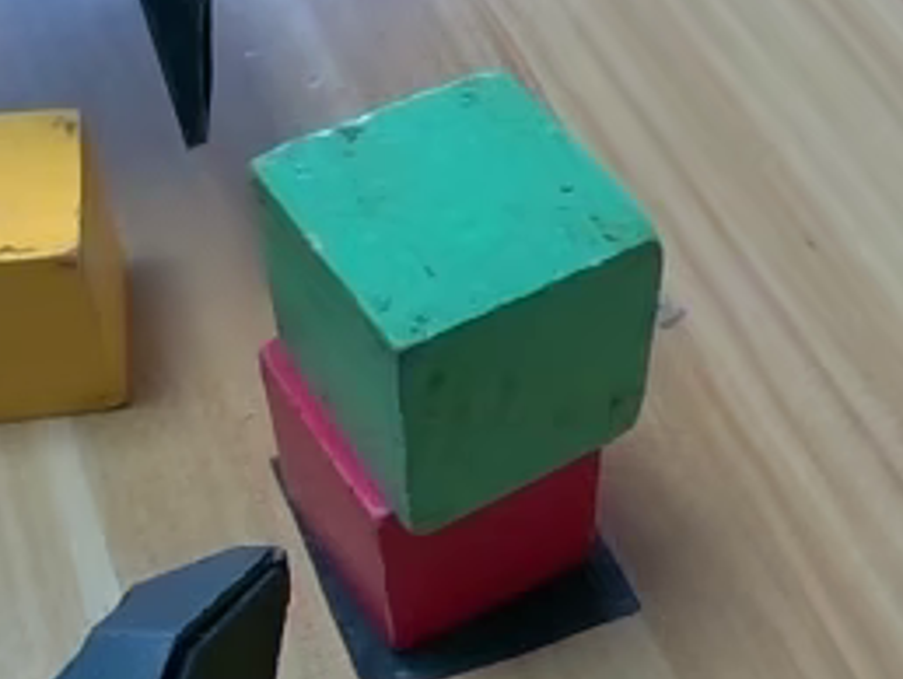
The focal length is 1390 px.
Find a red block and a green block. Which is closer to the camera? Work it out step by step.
Red block: at (421, 586), depth ≈ 22.3 cm
Green block: at (460, 264), depth ≈ 18.2 cm
Depths: 18.2 < 22.3
Closer to the camera: green block
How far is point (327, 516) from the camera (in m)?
0.230
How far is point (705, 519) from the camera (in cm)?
25.2
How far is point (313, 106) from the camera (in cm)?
31.7
